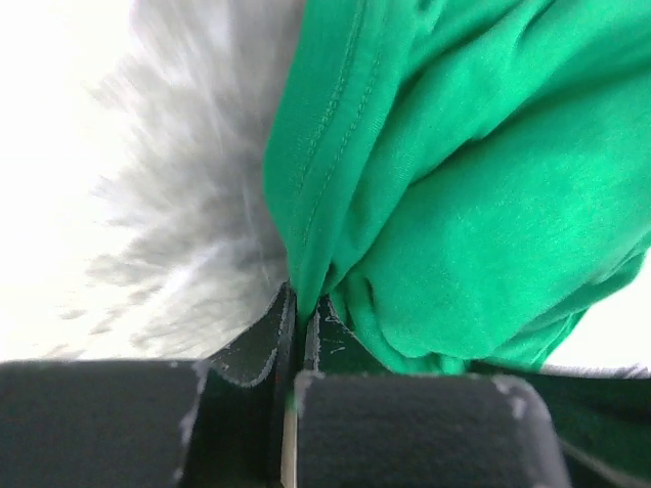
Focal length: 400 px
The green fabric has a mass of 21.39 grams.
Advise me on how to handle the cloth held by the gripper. Grip firmly and lift slowly, without snagging.
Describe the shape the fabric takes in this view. It is an irregular, crumpled shape with folds that gather to a narrow pinch at the gripper.
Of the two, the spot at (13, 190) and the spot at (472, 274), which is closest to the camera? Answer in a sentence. That would be the spot at (13, 190).
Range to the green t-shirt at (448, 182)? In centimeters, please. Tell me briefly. 14.5 centimetres from the camera.
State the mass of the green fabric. The green fabric has a mass of 21.39 grams.
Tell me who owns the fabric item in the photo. I can't tell who owns it from the photo.
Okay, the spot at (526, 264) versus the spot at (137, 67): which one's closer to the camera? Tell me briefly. Should be the spot at (137, 67).
